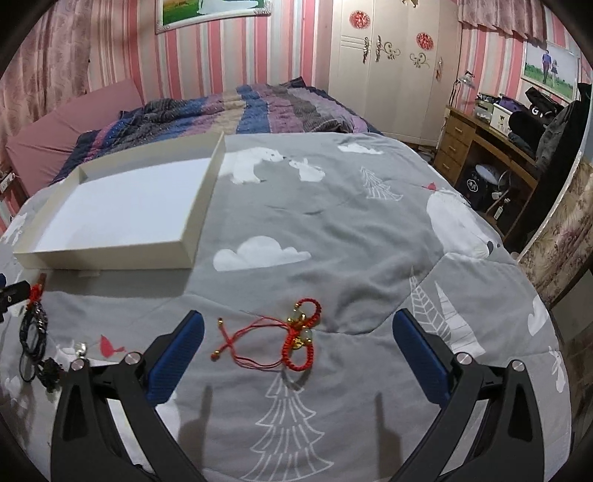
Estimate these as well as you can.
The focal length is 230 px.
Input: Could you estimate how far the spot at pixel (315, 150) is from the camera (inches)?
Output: I'd estimate 13.2 in.
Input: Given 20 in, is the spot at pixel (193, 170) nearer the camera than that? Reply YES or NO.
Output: YES
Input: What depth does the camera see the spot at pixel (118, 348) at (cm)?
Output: It's about 12.1 cm away.
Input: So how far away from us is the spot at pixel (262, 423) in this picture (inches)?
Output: 4.1 in.
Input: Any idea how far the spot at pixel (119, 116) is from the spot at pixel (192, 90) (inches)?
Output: About 37.3 in apart.
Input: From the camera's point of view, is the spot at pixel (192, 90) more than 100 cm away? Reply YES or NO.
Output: YES
